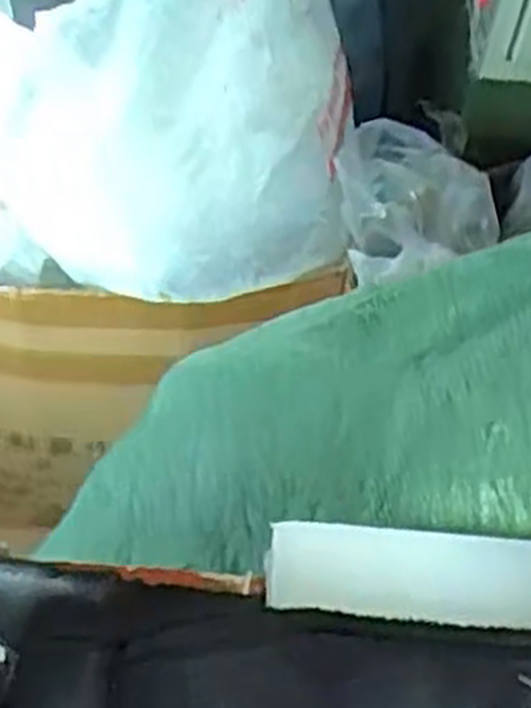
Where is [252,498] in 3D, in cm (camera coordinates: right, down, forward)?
(-0.8, 9.4, 67.0)

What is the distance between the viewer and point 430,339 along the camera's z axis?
0.574m

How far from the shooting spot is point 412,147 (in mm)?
1206

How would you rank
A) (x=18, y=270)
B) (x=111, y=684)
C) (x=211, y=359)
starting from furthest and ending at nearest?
1. (x=18, y=270)
2. (x=211, y=359)
3. (x=111, y=684)

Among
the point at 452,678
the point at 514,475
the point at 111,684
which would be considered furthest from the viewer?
the point at 514,475

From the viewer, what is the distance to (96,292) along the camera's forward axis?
3.663 ft

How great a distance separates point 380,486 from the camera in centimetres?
52.4

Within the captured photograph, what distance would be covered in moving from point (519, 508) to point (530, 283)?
116 mm

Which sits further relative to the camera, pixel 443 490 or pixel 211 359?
pixel 211 359

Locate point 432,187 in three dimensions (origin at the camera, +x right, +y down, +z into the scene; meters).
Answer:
(0.183, -0.182, 1.156)

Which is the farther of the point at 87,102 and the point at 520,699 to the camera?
the point at 87,102

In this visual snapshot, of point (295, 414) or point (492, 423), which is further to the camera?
point (295, 414)

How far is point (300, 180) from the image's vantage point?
3.750ft

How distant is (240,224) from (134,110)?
15.9cm

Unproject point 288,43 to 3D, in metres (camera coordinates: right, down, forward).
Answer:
(0.026, -0.353, 1.201)

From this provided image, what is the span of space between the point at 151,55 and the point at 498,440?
2.078 feet

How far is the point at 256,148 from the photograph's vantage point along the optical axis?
1.113 m

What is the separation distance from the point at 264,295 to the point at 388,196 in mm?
188

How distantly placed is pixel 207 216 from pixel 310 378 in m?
0.448

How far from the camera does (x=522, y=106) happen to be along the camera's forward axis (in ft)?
3.389

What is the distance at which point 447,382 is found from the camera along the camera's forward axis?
53.8cm

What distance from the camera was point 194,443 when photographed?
0.712 meters

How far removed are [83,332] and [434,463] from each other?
71.8 cm
